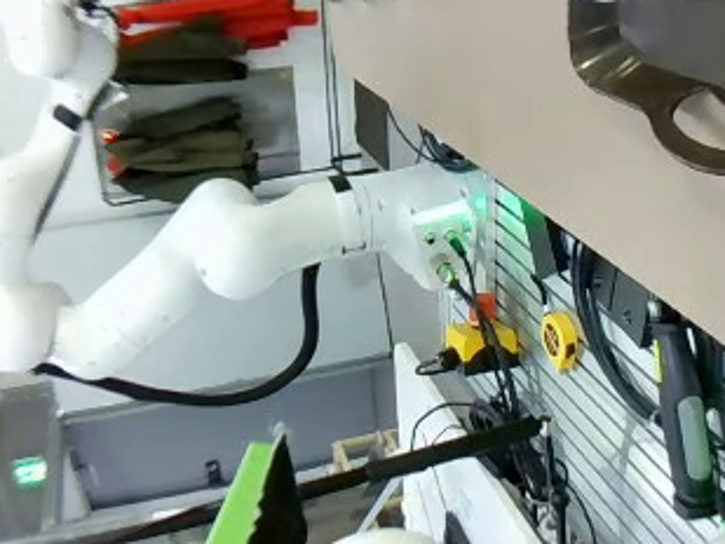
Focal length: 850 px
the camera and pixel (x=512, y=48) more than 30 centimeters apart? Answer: yes
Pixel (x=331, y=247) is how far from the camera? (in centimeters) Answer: 114.9 centimeters
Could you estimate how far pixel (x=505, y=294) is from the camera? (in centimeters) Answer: 112.2 centimeters
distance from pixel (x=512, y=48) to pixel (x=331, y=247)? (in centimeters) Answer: 55.2 centimeters
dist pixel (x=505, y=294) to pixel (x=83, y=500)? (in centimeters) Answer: 515.5 centimeters
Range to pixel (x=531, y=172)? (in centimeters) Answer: 64.9 centimeters
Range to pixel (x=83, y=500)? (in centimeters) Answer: 554.5 centimeters
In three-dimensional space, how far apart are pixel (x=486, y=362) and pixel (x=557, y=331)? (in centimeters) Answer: 16.2 centimeters
